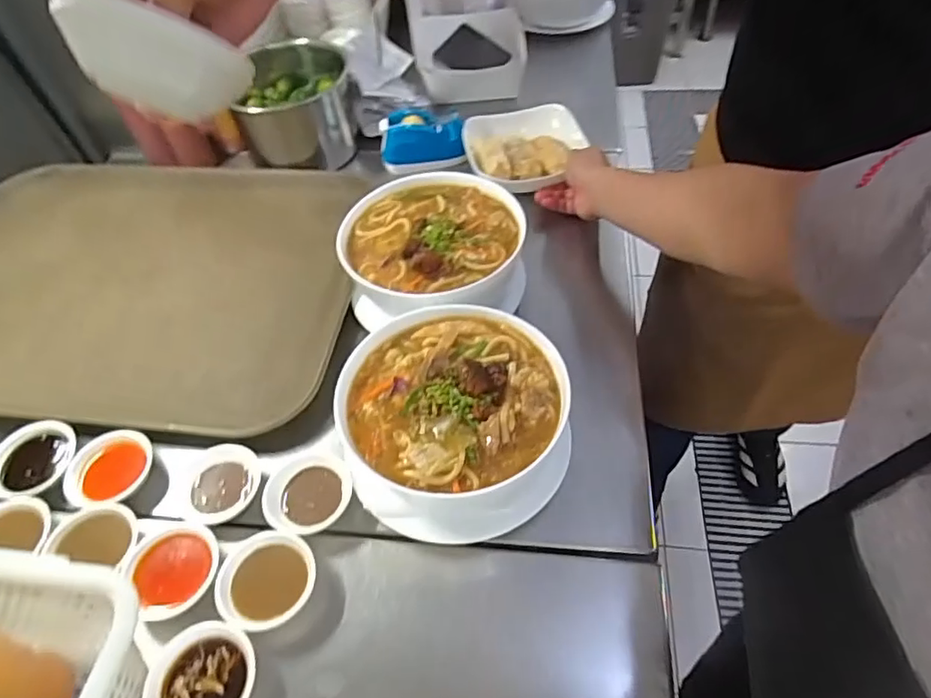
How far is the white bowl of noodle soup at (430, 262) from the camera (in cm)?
60.3
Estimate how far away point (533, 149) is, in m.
0.712
